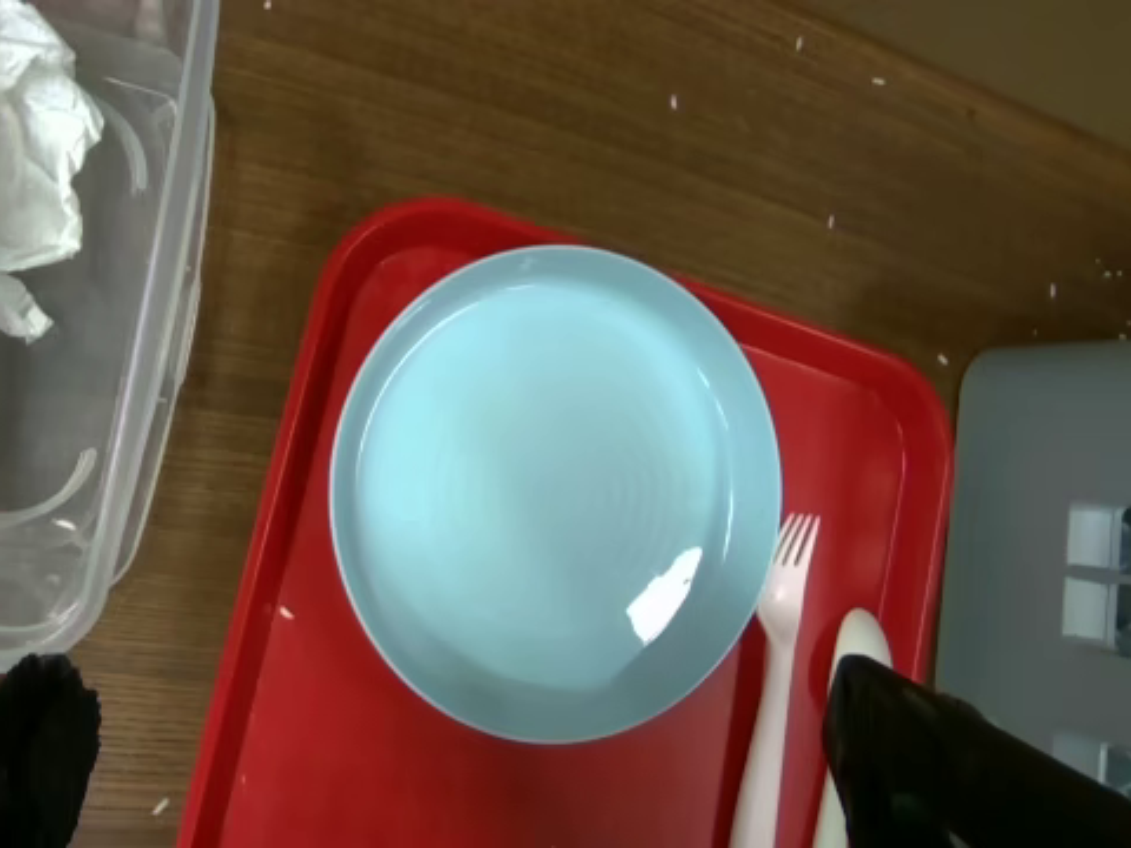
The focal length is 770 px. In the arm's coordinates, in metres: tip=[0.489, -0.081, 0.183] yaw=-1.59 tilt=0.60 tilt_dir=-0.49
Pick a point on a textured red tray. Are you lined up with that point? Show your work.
Textured red tray: pixel (335, 764)
Spot straight below the gripper: (301, 554)
Error right in the picture ≈ 0.014 m
Error up in the picture ≈ -0.076 m
Picture right, in the arm's axes = (cos(yaw), sin(yaw)) = (cos(-1.59), sin(-1.59)) = (-0.019, -1.000)
Picture up, in the arm's axes = (-sin(yaw), cos(yaw)) = (1.000, -0.019)
Move = error right · picture right + error up · picture up = 0.014 · (-0.019, -1.000) + (-0.076) · (1.000, -0.019) = (-0.076, -0.013) m
New position = tip + move = (0.489, -0.081) + (-0.076, -0.013) = (0.413, -0.094) m
Distance to move = √((-0.076)² + (-0.013)²) = 0.077 m
Lined up (within 0.02 m)? 0.077 ≥ 0.02, so no
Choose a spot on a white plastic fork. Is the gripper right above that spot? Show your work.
White plastic fork: pixel (792, 554)
Spot straight below the gripper: (301, 554)
Error right in the picture ≈ 0.210 m
Error up in the picture ≈ -0.003 m
Picture right, in the arm's axes = (cos(yaw), sin(yaw)) = (cos(-1.59), sin(-1.59)) = (-0.019, -1.000)
Picture up, in the arm's axes = (-sin(yaw), cos(yaw)) = (1.000, -0.019)
Move = error right · picture right + error up · picture up = 0.210 · (-0.019, -1.000) + (-0.003) · (1.000, -0.019) = (-0.007, -0.210) m
New position = tip + move = (0.489, -0.081) + (-0.007, -0.210) = (0.482, -0.291) m
Distance to move = √((-0.007)² + (-0.210)²) = 0.210 m
Lined up (within 0.02 m)? 0.210 ≥ 0.02, so no
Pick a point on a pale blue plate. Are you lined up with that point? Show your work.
Pale blue plate: pixel (557, 469)
Spot straight below the gripper: (301, 554)
Error right in the picture ≈ 0.098 m
Error up in the picture ≈ 0.032 m
Picture right, in the arm's axes = (cos(yaw), sin(yaw)) = (cos(-1.59), sin(-1.59)) = (-0.019, -1.000)
Picture up, in the arm's axes = (-sin(yaw), cos(yaw)) = (1.000, -0.019)
Move = error right · picture right + error up · picture up = 0.098 · (-0.019, -1.000) + 0.032 · (1.000, -0.019) = (0.030, -0.099) m
New position = tip + move = (0.489, -0.081) + (0.030, -0.099) = (0.519, -0.180) m
Distance to move = √(0.030² + (-0.099)²) = 0.103 m
Lined up (within 0.02 m)? 0.103 ≥ 0.02, so no
